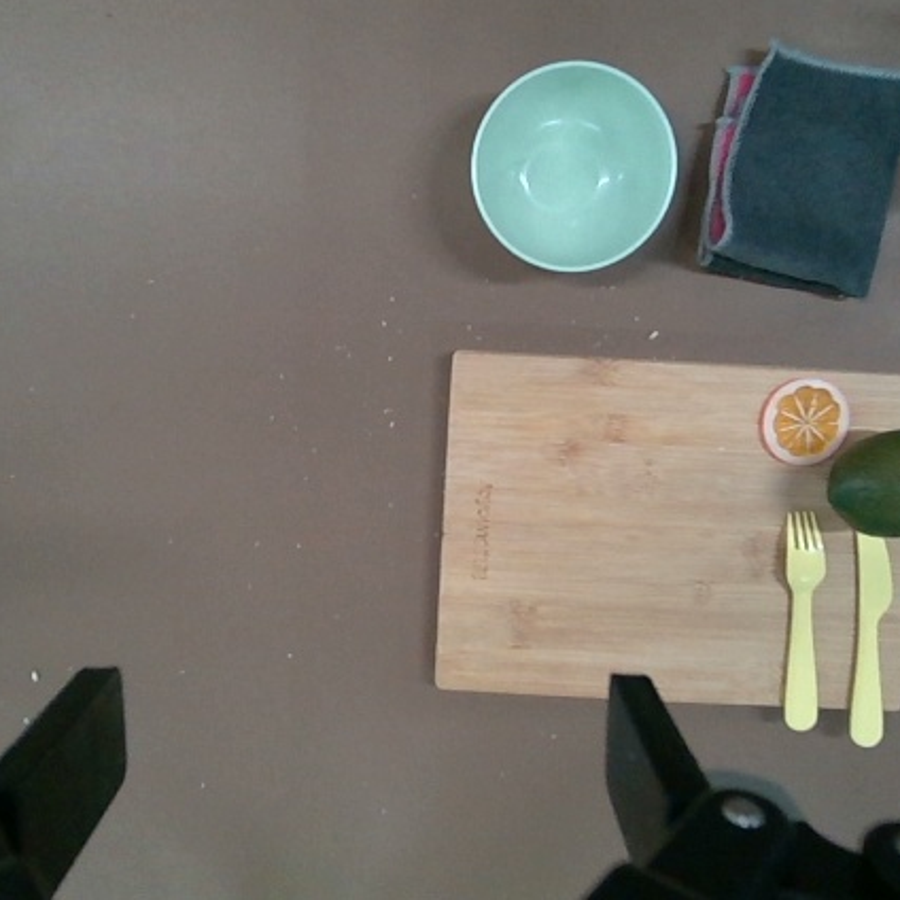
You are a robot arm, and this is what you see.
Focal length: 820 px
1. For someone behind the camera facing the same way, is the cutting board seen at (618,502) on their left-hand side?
no
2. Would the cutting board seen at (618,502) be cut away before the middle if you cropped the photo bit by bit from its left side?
no
